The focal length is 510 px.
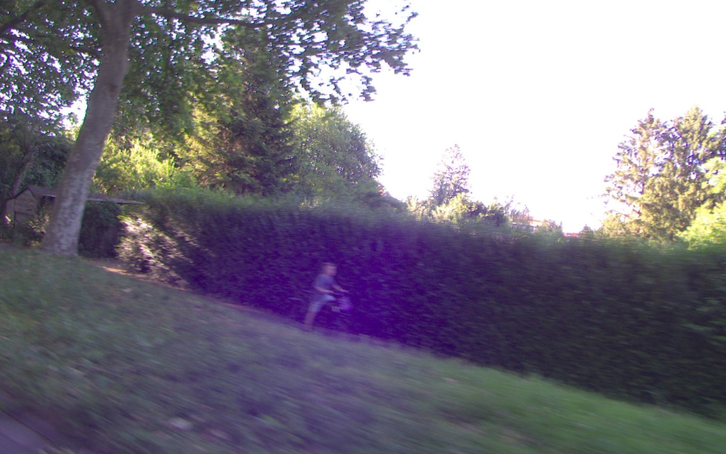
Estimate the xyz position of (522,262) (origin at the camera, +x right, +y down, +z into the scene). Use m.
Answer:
(3.23, 0.68, 10.11)

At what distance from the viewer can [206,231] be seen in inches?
574

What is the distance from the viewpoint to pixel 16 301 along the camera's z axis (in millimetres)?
6149

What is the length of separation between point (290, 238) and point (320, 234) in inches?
31.9

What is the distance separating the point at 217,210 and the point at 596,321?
1177 centimetres

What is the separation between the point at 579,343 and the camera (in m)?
9.00

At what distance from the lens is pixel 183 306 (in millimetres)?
8516

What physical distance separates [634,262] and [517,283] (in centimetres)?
212

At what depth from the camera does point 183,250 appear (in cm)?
1540

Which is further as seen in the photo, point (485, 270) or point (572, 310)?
point (485, 270)

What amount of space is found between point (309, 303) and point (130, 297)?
334 cm

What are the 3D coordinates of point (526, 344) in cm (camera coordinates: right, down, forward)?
(314, 218, 960)

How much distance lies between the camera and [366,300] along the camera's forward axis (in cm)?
1220

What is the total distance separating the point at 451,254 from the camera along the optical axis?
35.1 ft

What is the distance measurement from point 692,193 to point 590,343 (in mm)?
50968

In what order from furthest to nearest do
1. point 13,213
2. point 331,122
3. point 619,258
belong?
point 13,213, point 331,122, point 619,258

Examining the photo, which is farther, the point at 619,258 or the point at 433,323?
the point at 433,323

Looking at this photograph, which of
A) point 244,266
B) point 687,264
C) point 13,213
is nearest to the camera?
point 687,264

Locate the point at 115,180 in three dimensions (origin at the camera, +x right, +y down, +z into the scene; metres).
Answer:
(-19.84, -3.58, 42.08)

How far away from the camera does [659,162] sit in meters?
53.7

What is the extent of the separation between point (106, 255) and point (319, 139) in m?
48.1

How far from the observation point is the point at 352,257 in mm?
11835

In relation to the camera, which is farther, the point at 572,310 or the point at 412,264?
the point at 412,264
